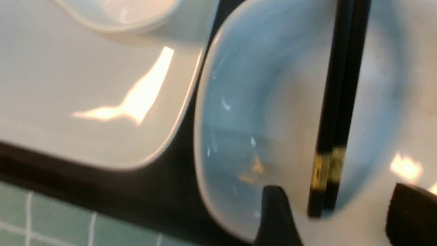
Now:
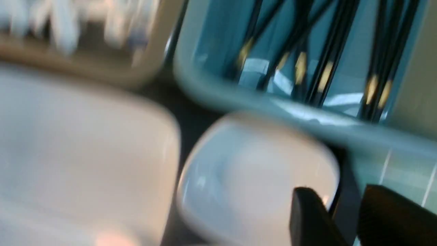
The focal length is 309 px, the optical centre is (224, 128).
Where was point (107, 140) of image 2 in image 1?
out of view
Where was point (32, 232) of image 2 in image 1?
out of view
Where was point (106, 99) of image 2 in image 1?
out of view
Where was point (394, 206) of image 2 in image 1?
on the gripper
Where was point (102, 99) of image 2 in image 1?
out of view
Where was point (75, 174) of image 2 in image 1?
out of view
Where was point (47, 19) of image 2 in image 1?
out of view
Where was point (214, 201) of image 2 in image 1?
out of view
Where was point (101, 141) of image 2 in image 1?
out of view
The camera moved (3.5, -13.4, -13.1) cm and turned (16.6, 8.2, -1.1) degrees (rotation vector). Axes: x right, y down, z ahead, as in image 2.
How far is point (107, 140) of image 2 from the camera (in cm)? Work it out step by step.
Match in image 1: out of view, so can't triangulate
Depth ≈ 27.5 cm
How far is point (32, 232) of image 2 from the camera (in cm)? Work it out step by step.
Match in image 1: out of view, so can't triangulate
Depth ≈ 28.7 cm
